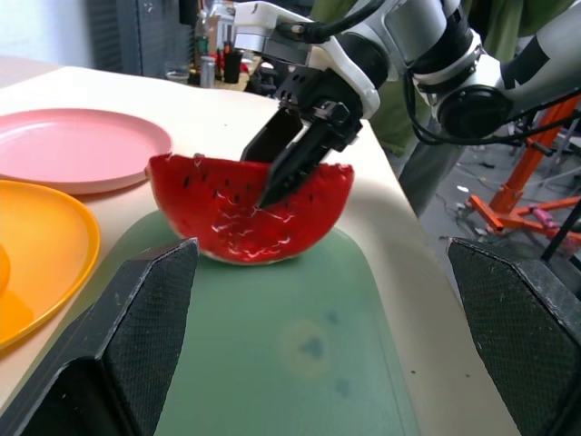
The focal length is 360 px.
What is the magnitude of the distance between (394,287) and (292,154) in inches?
5.58

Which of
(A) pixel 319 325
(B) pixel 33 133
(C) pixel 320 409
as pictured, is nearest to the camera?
(C) pixel 320 409

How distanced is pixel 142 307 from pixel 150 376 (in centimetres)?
1.4

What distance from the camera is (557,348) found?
6.1 cm

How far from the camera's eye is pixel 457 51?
30.0 centimetres

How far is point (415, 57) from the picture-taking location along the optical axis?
0.294 m

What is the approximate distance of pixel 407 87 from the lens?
327mm

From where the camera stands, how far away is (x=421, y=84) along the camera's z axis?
33.0 cm

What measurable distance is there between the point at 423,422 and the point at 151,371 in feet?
0.619

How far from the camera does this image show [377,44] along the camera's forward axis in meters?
0.277

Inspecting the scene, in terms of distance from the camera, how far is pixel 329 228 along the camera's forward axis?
0.276 metres

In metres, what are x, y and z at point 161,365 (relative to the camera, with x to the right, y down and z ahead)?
(-0.027, 0.031, 0.074)

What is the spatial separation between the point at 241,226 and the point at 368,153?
0.341m

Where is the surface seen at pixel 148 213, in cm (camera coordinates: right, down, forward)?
(-13.1, -0.6, 32.8)

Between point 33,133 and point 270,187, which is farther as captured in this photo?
point 33,133

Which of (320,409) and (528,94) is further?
(528,94)

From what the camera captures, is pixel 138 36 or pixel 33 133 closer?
pixel 33 133

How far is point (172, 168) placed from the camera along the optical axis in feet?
0.840

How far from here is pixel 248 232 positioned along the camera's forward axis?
27.6 cm

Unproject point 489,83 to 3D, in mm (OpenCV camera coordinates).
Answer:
(177, -122, 317)

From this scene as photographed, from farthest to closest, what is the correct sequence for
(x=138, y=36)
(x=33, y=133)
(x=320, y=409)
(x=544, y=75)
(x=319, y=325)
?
(x=138, y=36)
(x=33, y=133)
(x=544, y=75)
(x=319, y=325)
(x=320, y=409)

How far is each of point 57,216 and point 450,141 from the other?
36.1 cm

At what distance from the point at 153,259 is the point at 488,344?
7.7cm
